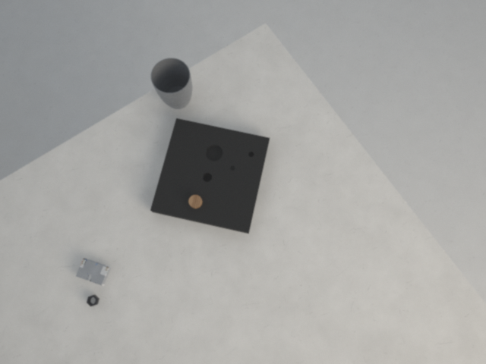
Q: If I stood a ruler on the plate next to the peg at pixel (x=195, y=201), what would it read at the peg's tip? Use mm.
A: 9 millimetres
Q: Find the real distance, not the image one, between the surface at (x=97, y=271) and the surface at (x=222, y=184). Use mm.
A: 296 millimetres
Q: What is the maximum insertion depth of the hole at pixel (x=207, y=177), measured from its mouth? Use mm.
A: 13 millimetres
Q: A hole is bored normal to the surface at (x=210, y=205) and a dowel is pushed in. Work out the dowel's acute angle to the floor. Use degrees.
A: 90 deg
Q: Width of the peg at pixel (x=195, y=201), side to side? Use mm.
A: 26 millimetres
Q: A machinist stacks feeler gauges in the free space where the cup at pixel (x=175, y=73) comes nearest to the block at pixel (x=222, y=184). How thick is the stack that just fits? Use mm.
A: 23 millimetres
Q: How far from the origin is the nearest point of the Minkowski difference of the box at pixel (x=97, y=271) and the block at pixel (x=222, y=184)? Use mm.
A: 133 millimetres
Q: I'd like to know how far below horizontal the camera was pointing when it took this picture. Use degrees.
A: 76 deg
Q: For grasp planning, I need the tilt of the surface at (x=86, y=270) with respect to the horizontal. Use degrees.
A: 0 deg
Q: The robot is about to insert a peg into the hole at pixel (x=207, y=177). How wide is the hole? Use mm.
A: 19 millimetres
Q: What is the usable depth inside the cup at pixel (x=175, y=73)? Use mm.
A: 95 millimetres
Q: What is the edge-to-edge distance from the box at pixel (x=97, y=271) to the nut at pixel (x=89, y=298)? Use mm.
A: 21 millimetres
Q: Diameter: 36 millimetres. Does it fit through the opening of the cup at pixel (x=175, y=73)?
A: yep
